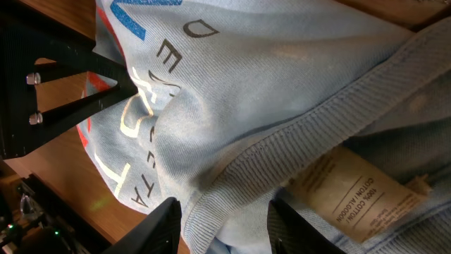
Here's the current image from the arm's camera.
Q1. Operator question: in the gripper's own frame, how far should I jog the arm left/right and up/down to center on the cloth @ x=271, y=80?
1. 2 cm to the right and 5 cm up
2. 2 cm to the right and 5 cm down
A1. 1

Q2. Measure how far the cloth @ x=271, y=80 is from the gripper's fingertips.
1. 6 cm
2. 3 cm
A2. 1

